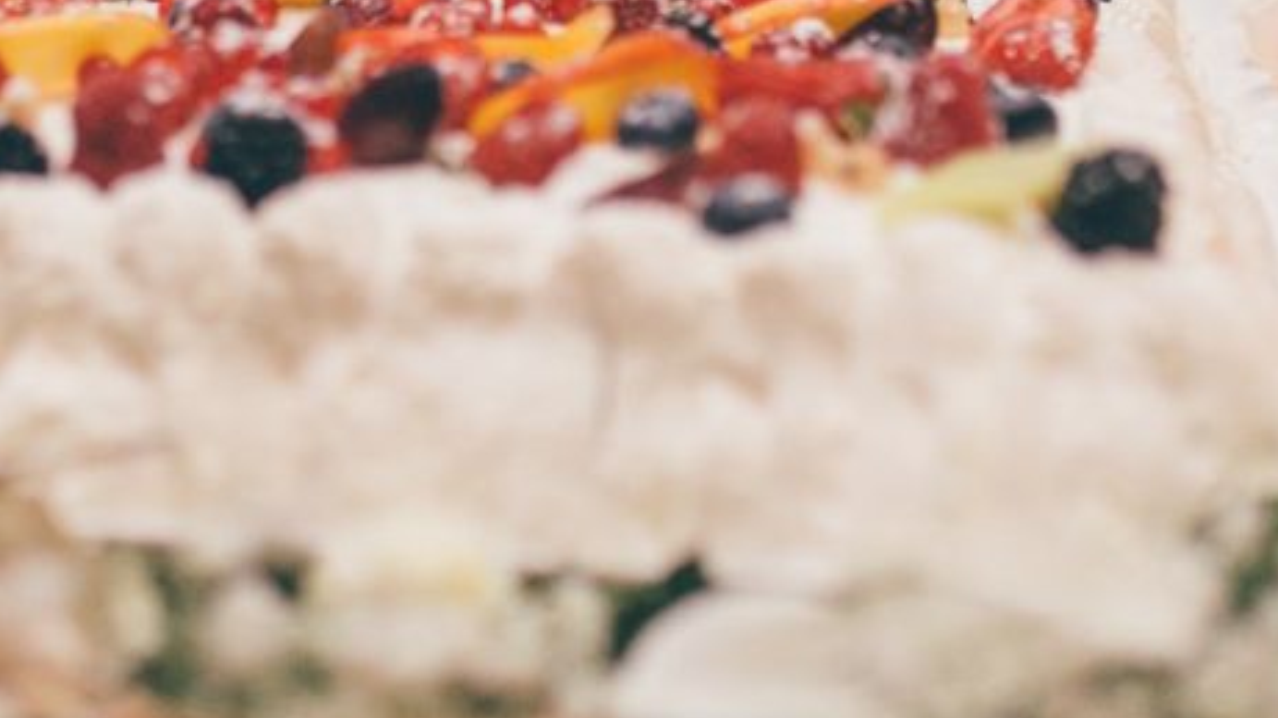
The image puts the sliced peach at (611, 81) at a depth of 35.8 inches.
